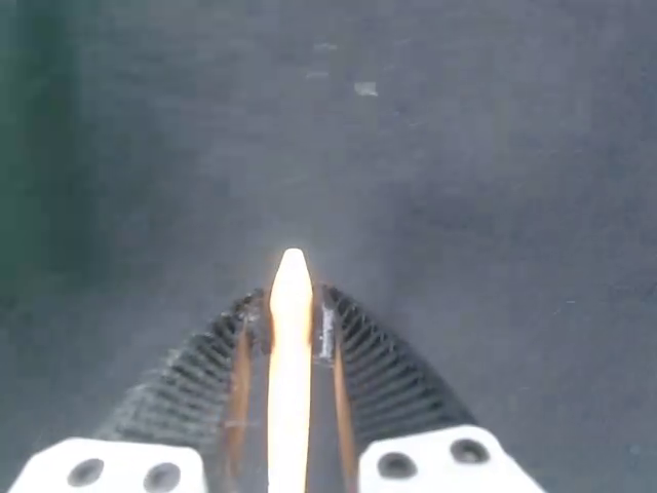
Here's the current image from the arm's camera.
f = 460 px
At what distance from the camera does the surface at (338, 158) appear in centimeters? Roughly is fine.
Answer: From where the picture was taken, the surface at (338, 158) is about 17 centimetres away.
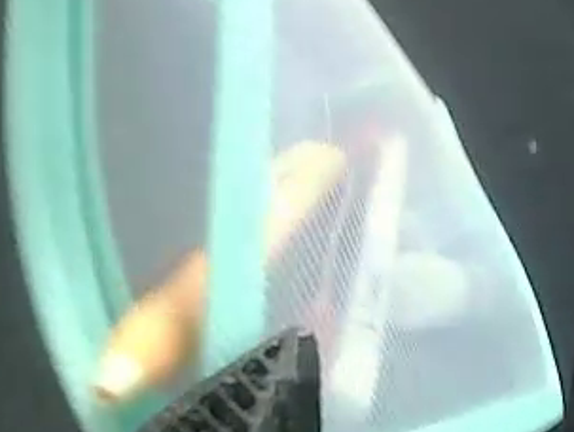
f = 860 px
At what distance from the camera does the surface at (27, 330) appear in centimeters? Roughly is fine.
Answer: From where the picture was taken, the surface at (27, 330) is about 26 centimetres away.
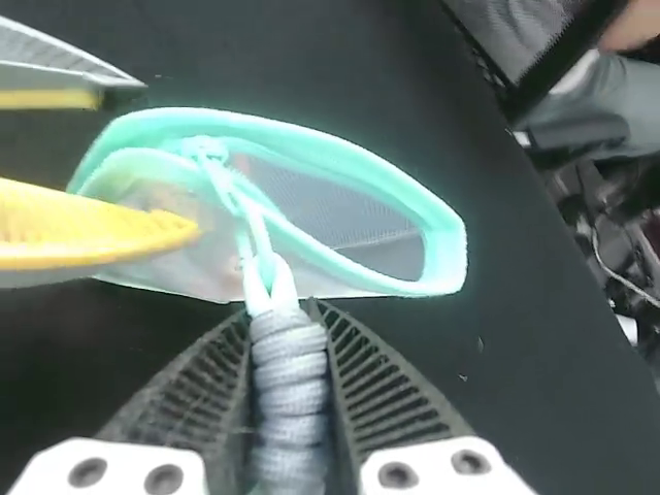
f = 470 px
At what distance from the camera does the surface at (601, 317) appear in centimeters? Roughly is fine.
Answer: From where the picture was taken, the surface at (601, 317) is about 48 centimetres away.
